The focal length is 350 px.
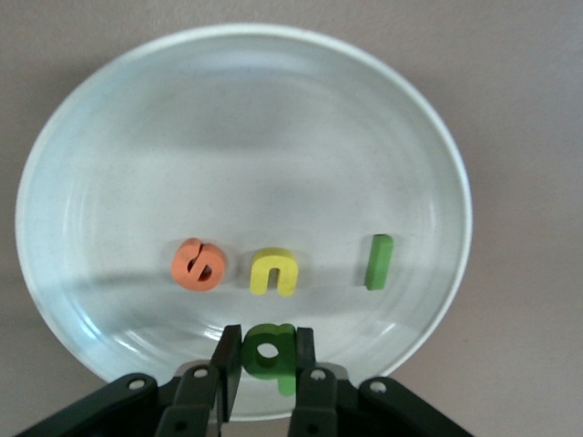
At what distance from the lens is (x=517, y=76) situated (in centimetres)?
16.2

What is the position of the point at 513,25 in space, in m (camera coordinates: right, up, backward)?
(0.096, 0.086, -0.153)

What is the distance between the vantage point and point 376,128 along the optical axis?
0.159 metres

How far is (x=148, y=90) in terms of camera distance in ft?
0.443

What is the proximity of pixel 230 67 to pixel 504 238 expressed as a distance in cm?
17.1

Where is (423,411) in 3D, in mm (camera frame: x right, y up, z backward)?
(36, -54, -98)

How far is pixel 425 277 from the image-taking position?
184 mm

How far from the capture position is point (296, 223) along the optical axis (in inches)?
7.01

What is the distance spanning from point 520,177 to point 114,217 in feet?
0.674

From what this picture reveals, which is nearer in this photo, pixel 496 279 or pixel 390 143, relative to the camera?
pixel 390 143

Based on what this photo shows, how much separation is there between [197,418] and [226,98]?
0.118 m

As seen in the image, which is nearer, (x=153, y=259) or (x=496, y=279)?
(x=153, y=259)

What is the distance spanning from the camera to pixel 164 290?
185mm

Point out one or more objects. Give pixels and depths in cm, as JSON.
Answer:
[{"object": "beige plate", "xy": [428, 164], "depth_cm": 15.9}]

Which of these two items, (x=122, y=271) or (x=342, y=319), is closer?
(x=122, y=271)

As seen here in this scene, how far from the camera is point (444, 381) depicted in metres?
0.241

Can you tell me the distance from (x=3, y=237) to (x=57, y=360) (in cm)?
8.0

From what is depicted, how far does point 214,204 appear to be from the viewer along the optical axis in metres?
0.169
